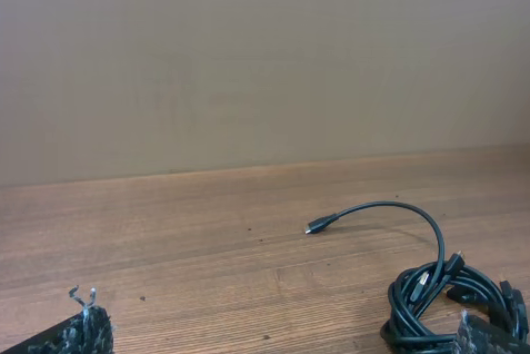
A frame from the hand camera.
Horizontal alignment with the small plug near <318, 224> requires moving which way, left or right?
Hmm, right.
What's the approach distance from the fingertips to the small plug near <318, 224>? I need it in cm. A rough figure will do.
Close to 32 centimeters.
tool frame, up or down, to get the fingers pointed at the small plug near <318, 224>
Move the gripper down.
